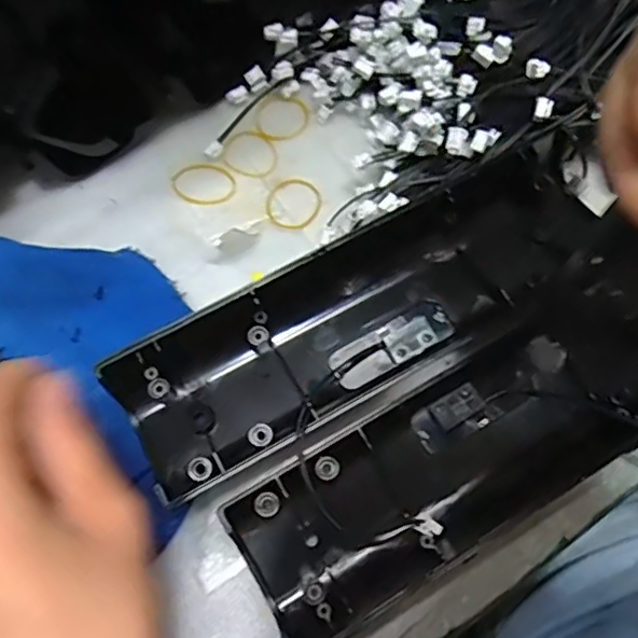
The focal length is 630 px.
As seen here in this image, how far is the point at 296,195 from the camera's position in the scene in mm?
339

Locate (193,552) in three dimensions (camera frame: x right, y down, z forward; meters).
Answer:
(-0.055, 0.102, 0.274)

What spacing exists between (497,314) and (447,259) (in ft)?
0.123

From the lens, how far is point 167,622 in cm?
26.4

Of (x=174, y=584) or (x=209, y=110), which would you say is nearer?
(x=174, y=584)

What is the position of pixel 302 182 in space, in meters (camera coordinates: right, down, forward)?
(-0.009, -0.074, 0.341)

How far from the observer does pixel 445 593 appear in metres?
0.274

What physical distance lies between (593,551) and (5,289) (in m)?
0.436

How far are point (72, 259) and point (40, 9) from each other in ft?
0.368

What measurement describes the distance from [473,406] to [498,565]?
0.229ft

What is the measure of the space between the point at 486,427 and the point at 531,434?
20mm

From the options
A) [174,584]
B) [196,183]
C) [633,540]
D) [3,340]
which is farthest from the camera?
[633,540]

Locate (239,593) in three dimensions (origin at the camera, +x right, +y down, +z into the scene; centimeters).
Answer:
(-3.4, 11.7, 26.8)

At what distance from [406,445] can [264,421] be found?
0.066 metres

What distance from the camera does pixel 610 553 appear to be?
46.4 centimetres

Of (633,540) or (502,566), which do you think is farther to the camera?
(633,540)

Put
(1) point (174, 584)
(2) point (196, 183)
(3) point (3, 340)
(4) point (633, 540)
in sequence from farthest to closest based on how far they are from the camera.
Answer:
1. (4) point (633, 540)
2. (2) point (196, 183)
3. (3) point (3, 340)
4. (1) point (174, 584)

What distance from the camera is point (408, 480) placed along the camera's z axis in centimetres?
28.2

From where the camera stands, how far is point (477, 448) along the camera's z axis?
287mm

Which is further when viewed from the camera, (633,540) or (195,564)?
(633,540)

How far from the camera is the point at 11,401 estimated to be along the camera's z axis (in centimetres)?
19.7

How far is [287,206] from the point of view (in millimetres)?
338

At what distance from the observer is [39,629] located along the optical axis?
0.164 metres
